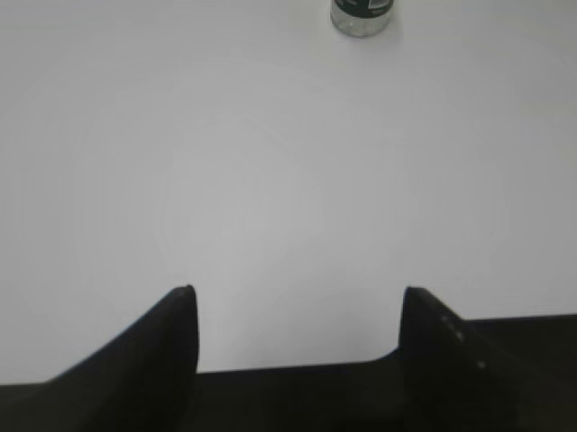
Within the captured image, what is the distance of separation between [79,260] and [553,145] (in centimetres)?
40.0

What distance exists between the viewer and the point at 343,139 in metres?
0.383

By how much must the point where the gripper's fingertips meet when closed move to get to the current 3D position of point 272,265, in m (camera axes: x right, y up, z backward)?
(-0.015, -0.014, -0.216)

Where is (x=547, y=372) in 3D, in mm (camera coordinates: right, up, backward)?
(181, -120, -312)

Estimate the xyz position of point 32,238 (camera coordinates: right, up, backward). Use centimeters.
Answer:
(-19.2, -2.9, -33.6)

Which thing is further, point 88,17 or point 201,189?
point 88,17

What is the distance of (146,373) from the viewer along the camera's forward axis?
84mm

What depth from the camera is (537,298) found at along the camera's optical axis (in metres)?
0.335

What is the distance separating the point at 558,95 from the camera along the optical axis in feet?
1.350

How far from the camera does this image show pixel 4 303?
316 millimetres

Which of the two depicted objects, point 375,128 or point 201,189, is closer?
point 201,189

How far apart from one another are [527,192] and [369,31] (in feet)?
0.662

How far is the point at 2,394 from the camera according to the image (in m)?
0.294

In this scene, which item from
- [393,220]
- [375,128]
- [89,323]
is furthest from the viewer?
[375,128]

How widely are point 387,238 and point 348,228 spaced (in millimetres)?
31

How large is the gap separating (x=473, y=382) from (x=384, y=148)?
1.041ft

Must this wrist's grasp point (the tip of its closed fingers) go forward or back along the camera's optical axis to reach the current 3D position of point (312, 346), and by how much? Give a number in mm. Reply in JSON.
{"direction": "forward", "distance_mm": 194}

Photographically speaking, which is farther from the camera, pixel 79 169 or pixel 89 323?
pixel 79 169

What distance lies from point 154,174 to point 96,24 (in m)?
0.171

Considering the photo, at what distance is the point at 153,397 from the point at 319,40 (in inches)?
15.44

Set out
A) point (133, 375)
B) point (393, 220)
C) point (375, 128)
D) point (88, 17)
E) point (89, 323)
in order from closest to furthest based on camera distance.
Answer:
point (133, 375) < point (89, 323) < point (393, 220) < point (375, 128) < point (88, 17)

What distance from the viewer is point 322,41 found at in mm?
425

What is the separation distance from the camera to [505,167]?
0.378 metres

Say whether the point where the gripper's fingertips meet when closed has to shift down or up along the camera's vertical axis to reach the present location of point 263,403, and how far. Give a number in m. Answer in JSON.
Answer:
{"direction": "down", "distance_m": 0.099}

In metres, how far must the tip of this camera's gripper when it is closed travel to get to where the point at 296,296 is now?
0.210

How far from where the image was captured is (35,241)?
1.100 feet

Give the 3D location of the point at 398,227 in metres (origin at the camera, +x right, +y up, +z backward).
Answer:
(0.088, -0.021, -0.352)
